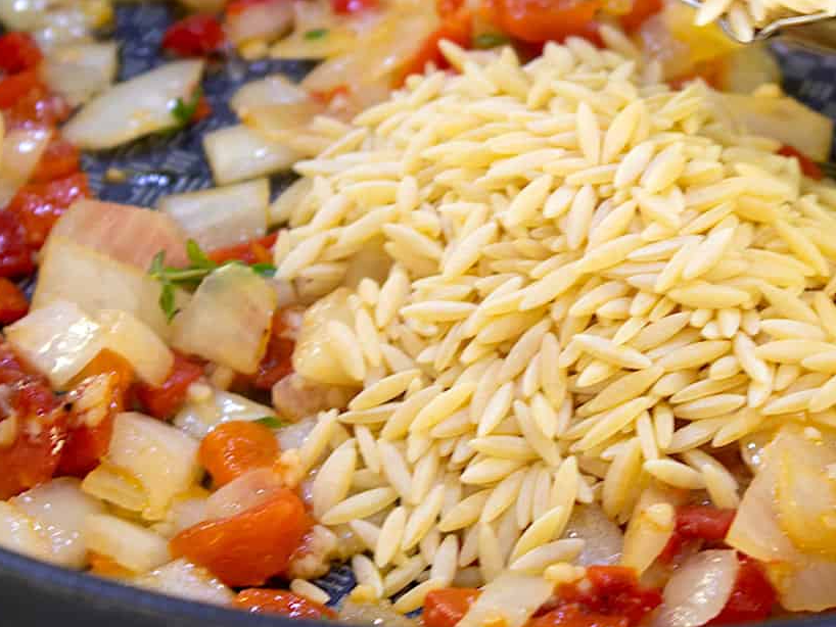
Using depth, how far is the chopped red pepper near 598,606 from point 739,345?
1.8 inches
what is distance between point 536,457 and point 357,15
4.5 inches
The chopped red pepper near 598,606 is how far from the camera?
15.0 inches
